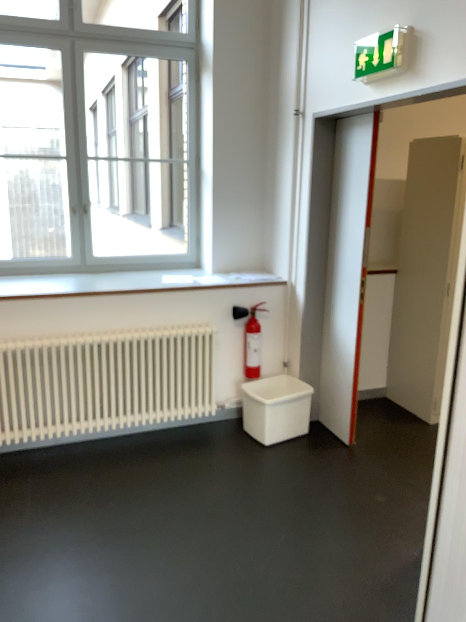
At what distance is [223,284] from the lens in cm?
347

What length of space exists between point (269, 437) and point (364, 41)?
228 centimetres

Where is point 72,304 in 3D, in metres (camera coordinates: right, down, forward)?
(-0.96, 0.00, 3.16)

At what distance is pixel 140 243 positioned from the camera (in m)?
4.04

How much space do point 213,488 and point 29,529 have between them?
3.05 ft

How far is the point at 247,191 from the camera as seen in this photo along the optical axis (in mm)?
3832

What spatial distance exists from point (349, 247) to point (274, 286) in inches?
25.8

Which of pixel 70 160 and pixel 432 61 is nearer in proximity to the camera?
pixel 432 61

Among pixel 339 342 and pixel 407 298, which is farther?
pixel 407 298

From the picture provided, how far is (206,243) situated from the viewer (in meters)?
3.87

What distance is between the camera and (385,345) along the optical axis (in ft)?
13.2

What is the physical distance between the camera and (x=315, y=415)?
12.0ft

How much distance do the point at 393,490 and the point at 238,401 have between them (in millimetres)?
1154

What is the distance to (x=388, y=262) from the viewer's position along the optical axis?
414 centimetres

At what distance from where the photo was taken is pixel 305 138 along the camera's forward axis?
325 cm

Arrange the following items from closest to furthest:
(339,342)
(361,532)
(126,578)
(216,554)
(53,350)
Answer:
(126,578) < (216,554) < (361,532) < (53,350) < (339,342)

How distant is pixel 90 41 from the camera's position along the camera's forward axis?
350 cm

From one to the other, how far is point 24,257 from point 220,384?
5.41ft

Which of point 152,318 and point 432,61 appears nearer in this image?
point 432,61

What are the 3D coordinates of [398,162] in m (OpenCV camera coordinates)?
(1.26, -1.07, 4.00)

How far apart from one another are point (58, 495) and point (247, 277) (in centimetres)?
182

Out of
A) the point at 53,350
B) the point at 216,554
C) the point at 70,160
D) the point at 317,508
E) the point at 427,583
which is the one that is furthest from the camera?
the point at 70,160

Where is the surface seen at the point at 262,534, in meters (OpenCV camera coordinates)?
(0.14, 1.08, 2.46)
